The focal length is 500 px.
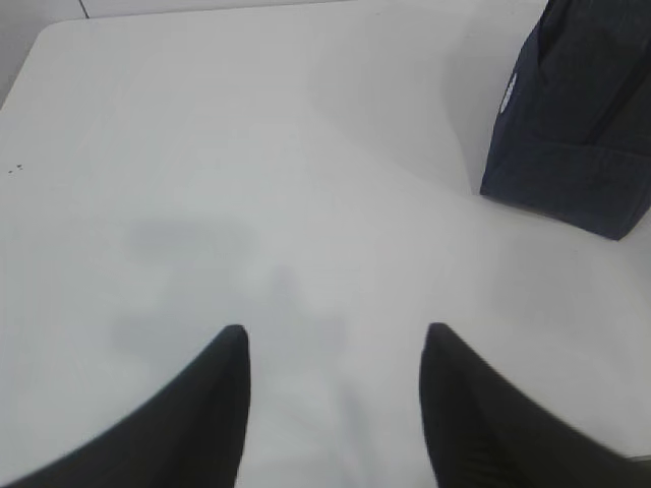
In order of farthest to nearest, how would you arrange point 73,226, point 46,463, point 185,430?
point 73,226 → point 46,463 → point 185,430

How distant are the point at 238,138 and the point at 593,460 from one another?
0.48 m

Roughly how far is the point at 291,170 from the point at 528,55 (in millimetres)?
224

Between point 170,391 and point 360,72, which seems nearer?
point 170,391

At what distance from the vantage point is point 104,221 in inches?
17.71

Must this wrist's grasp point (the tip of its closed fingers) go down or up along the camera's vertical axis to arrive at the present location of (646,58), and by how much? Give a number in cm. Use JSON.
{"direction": "up", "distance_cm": 13.5}

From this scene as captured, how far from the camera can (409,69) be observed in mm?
566

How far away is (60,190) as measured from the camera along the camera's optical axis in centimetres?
47.5

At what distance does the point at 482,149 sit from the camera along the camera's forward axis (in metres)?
0.48

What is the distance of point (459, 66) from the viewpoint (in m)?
0.56

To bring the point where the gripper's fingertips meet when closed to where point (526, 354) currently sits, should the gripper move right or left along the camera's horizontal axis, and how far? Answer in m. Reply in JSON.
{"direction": "right", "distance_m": 0.142}

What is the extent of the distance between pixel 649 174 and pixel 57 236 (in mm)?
481

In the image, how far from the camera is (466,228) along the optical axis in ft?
1.41

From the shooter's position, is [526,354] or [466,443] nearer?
[466,443]

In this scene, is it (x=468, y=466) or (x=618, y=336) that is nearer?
(x=468, y=466)

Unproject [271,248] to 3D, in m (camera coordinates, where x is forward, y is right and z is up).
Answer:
(0.427, -0.046, -0.018)

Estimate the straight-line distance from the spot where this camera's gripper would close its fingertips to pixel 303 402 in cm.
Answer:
24.3

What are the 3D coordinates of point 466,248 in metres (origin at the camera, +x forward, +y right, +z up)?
(0.418, 0.118, -0.018)

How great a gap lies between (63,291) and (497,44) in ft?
1.71

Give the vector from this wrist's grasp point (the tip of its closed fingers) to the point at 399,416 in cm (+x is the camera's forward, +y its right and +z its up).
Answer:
(22.0, 4.8, -9.6)

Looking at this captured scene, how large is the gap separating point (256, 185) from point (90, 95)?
24.5cm

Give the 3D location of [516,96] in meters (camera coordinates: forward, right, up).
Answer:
(0.389, 0.147, 0.101)

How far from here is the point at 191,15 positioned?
2.163 feet

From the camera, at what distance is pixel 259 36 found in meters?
0.62

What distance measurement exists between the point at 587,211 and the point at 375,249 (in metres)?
0.17

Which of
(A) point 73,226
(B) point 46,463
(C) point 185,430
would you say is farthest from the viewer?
(A) point 73,226

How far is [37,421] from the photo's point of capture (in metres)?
0.34
